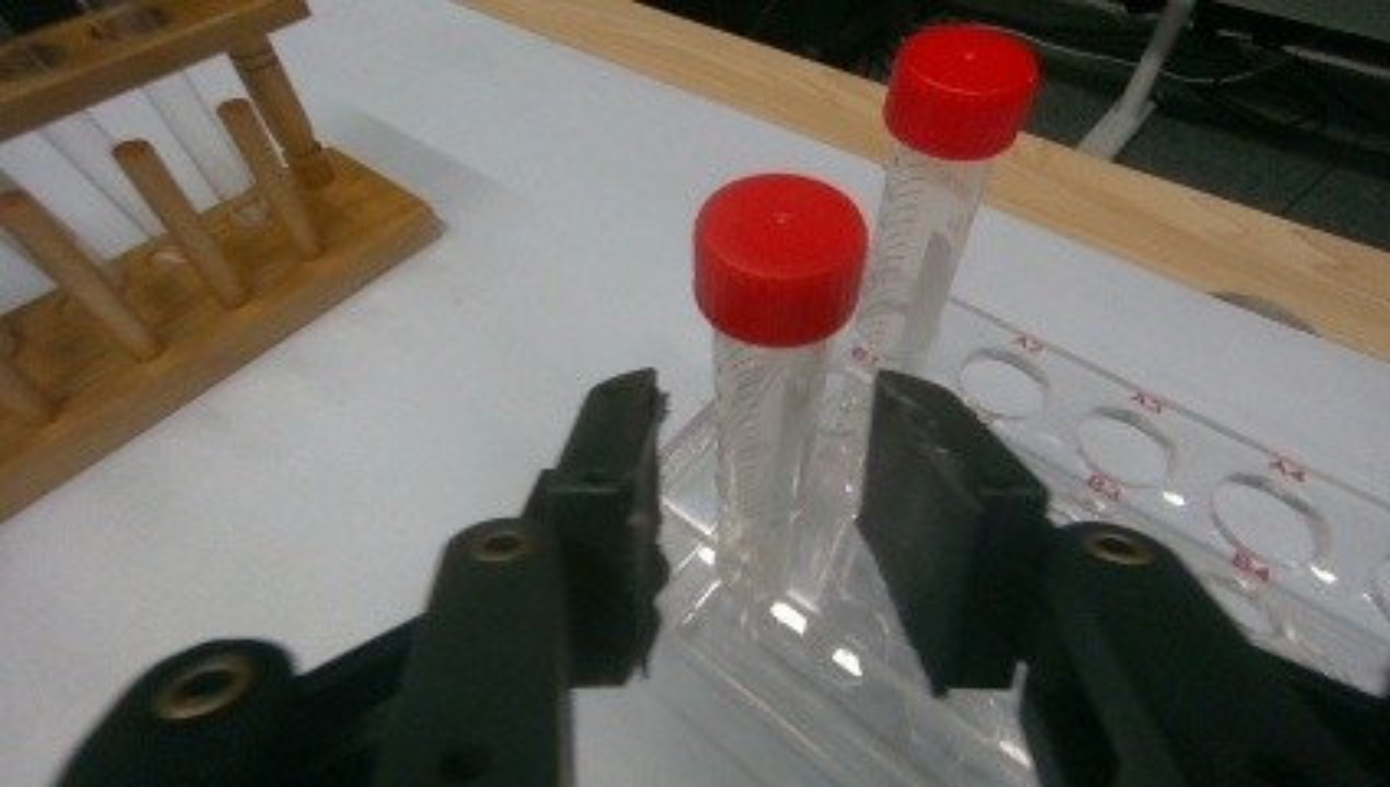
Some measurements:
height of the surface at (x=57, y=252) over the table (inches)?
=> 2.3
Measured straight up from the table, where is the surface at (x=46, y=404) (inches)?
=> 0.8
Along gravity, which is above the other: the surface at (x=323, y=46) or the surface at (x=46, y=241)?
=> surface at (x=46, y=241)
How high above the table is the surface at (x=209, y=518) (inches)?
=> 0.0
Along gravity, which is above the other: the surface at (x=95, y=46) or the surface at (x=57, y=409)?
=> surface at (x=95, y=46)
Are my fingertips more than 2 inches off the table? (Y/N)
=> Y
